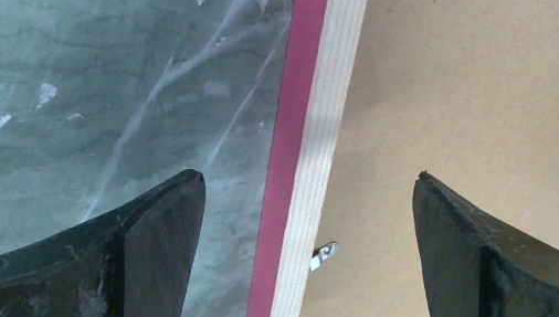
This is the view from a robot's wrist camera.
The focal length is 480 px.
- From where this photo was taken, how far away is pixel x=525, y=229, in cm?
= 28.2
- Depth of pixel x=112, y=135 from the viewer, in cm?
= 14.9
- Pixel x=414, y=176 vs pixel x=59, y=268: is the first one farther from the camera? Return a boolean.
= True
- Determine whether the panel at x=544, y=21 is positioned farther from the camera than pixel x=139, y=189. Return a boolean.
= True
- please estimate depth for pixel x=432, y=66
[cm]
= 17.8
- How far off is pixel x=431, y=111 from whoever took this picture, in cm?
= 19.0
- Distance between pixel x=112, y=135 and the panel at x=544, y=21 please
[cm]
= 17.9
